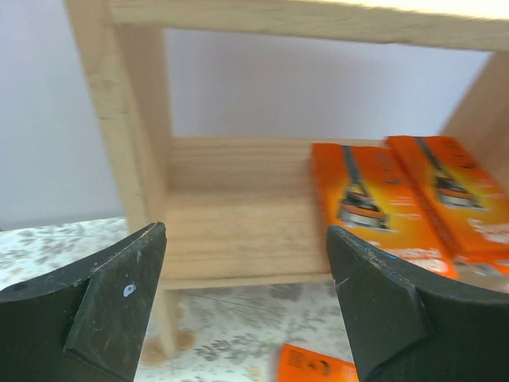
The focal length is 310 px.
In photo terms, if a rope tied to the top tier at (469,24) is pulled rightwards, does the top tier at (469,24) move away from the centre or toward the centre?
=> Away from the centre.
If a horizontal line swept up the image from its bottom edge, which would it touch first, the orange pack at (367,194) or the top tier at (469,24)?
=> The orange pack.
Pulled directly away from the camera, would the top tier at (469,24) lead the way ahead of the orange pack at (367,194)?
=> No.
